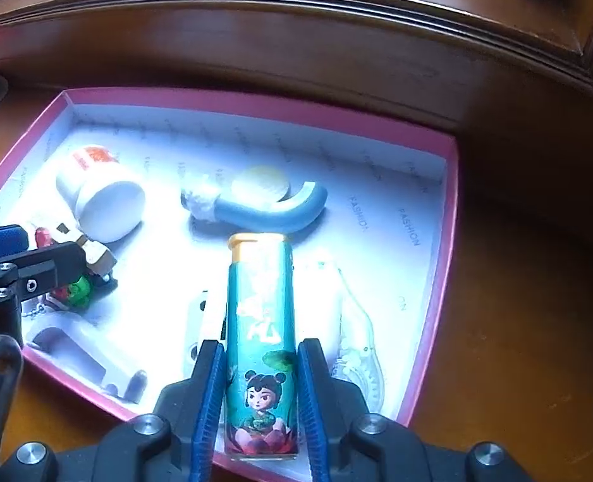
what depth is the spot at (280,50) at
Use cm.
19 cm
Camera-to-spot at (2,414) range in cm?
6 cm
What's the distance to the spot at (205,192) from the camera position in cm?
19 cm
